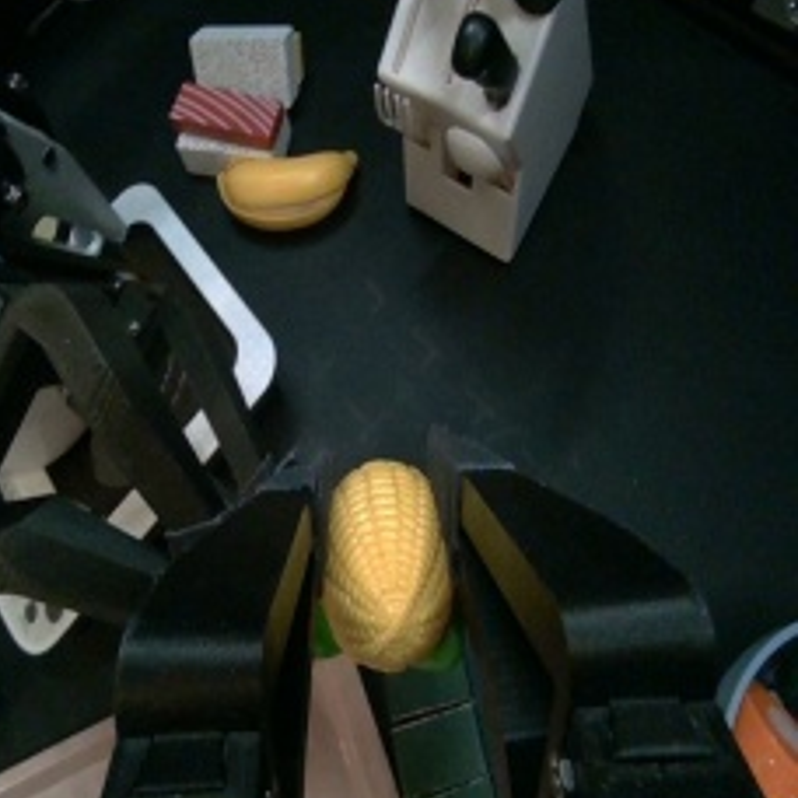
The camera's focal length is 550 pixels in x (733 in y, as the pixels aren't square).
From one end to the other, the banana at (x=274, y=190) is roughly 3 in.
